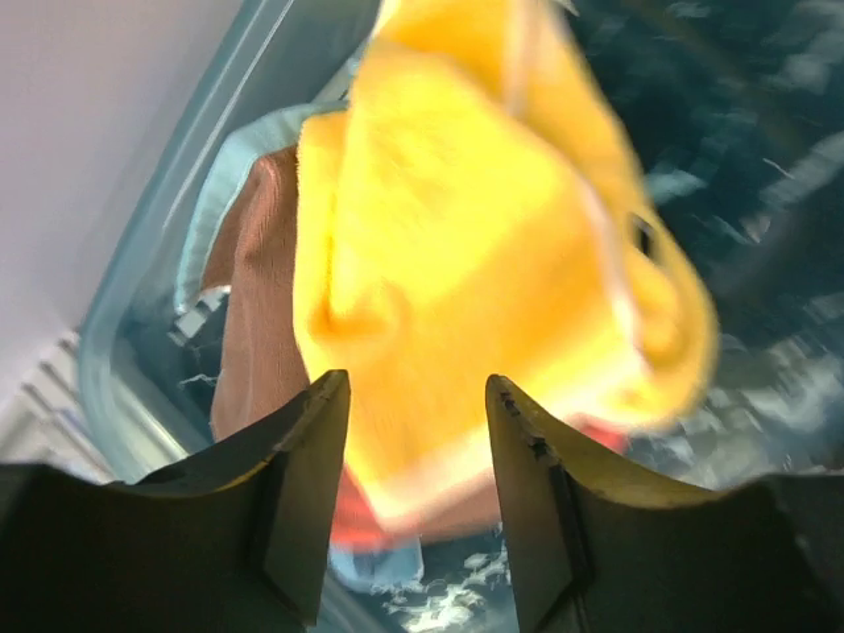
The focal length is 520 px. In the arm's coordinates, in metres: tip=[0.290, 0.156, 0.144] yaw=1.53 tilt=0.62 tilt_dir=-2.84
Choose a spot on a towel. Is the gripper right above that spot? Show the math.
Towel: pixel (452, 271)
Spot straight below the gripper: (453, 330)
Error right in the image: about -0.001 m
Error up in the image: about 0.023 m
Image right, in the arm's axes = (cos(yaw), sin(yaw)) = (cos(1.53), sin(1.53)) = (0.041, 0.999)
Image up, in the arm's axes = (-sin(yaw), cos(yaw)) = (-0.999, 0.041)
Move = error right * image right + error up * image up = -0.001 * (0.041, 0.999) + 0.023 * (-0.999, 0.041) = (-0.023, 0.000) m
Goal = tip + move = (0.290, 0.156) + (-0.023, 0.000) = (0.267, 0.156) m
Distance to move = sqrt((-0.023)^2 + 0.000^2) = 0.023 m
Lined up (within 0.02 m)? 0.023 >= 0.02, so no
